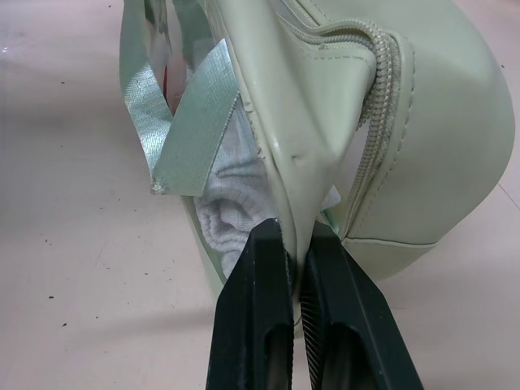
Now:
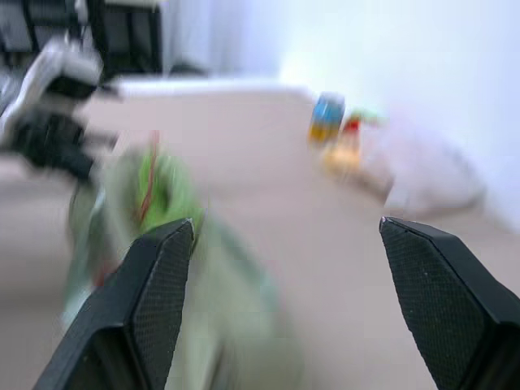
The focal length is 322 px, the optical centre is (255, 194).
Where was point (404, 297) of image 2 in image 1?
on the gripper
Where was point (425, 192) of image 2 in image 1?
out of view
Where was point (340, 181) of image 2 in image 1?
out of view
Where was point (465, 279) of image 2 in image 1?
on the gripper
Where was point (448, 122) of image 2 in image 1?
out of view
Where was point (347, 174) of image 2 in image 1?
out of view
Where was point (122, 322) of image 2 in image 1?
on the gripper
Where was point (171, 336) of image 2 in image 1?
on the gripper
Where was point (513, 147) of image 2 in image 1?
out of view
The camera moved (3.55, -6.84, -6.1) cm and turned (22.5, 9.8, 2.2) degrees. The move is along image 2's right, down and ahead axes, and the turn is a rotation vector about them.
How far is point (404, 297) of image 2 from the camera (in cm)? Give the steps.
Match in image 1: it moves with the camera, so can't triangulate
Depth by eye ≈ 8.9 cm
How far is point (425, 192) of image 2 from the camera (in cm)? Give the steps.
Match in image 1: out of view, so can't triangulate
Depth by eye ≈ 48.6 cm
